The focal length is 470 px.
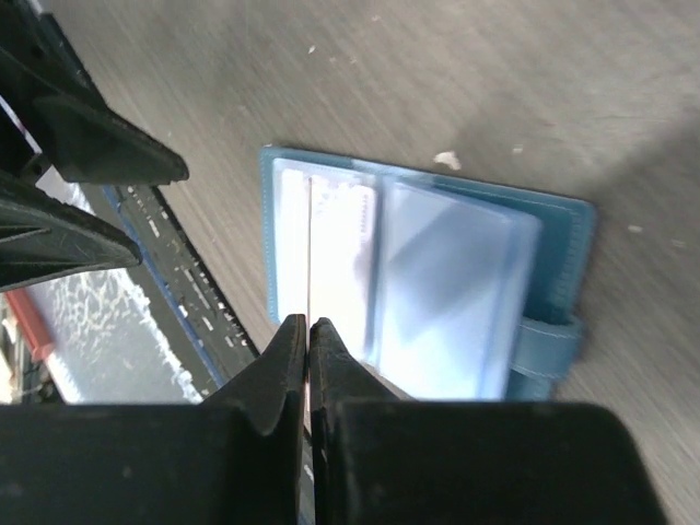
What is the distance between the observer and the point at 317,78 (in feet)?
0.706

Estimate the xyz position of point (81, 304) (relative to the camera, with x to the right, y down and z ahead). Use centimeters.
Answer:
(-31.4, 4.9, 52.9)

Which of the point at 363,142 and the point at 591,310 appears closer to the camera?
the point at 591,310

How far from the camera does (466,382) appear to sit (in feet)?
0.632

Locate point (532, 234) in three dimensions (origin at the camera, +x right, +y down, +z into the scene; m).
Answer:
(0.061, -0.009, 0.165)

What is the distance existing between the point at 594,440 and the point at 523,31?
0.511 feet

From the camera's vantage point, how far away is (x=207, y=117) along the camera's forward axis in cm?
27.7

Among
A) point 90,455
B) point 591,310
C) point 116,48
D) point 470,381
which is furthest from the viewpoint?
point 116,48

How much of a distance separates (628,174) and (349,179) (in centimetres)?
10.4

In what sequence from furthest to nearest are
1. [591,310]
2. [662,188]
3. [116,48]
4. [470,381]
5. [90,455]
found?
1. [116,48]
2. [470,381]
3. [591,310]
4. [662,188]
5. [90,455]

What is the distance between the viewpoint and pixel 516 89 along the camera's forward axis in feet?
0.536

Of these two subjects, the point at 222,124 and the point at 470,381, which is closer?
the point at 470,381

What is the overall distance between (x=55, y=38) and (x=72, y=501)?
0.462m

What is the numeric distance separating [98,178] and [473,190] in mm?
178

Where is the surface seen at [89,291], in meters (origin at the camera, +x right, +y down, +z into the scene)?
(-0.285, 0.032, 0.495)

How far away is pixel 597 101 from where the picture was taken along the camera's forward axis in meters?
0.150

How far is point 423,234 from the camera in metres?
0.190

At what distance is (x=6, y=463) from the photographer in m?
0.029

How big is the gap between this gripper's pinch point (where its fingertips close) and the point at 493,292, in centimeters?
7.2

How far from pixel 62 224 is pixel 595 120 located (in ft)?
0.618

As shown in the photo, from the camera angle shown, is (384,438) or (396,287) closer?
(384,438)

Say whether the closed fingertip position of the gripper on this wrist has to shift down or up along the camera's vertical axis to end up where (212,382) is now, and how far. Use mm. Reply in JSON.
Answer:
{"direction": "down", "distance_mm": 75}

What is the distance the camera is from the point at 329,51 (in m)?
0.207

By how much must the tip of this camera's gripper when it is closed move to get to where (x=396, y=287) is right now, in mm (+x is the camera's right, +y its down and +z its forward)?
(34, -9, 59)

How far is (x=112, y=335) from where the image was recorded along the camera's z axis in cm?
48.7

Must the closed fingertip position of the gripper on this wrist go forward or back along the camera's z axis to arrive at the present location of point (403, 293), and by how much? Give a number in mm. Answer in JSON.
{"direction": "forward", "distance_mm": 57}
